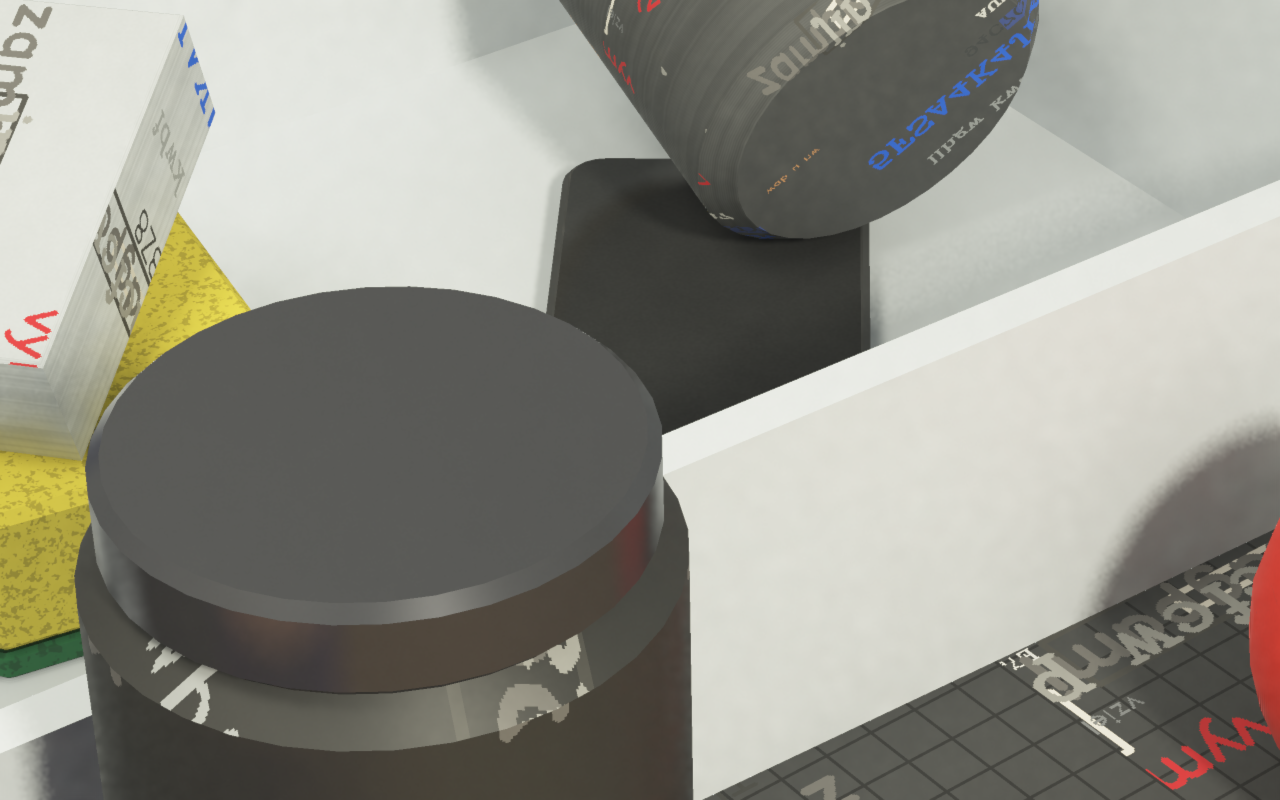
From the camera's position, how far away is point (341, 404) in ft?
1.620

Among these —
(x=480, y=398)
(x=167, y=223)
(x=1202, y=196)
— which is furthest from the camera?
(x=1202, y=196)

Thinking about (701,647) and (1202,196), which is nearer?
(701,647)

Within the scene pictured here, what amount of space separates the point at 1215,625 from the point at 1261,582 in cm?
6.8

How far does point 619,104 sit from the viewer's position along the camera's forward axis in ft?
2.781

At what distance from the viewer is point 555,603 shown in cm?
46.6

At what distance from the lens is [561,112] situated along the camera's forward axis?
845 mm

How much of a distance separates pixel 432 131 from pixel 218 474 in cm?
36.6

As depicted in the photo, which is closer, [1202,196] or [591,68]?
[1202,196]

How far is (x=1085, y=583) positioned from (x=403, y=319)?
8.41 inches

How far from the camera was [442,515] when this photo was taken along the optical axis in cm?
47.2

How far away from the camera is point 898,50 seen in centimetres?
73.4

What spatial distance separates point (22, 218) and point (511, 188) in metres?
0.175

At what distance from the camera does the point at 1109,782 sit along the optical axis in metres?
0.649

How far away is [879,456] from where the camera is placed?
63.1cm

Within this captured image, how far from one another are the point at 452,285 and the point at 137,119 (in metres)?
0.123

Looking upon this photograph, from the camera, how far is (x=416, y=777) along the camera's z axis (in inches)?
18.40

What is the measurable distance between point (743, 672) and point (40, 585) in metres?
0.133

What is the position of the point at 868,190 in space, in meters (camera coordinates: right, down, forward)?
(0.049, -0.045, 0.769)

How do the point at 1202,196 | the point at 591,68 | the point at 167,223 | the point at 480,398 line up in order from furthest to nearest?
the point at 591,68
the point at 1202,196
the point at 167,223
the point at 480,398

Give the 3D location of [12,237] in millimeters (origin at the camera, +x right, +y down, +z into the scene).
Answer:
(-116, -30, 663)

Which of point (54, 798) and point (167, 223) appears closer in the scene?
point (54, 798)

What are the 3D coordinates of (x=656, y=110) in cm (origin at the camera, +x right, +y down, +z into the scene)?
(0.3, -6.0, 74.9)
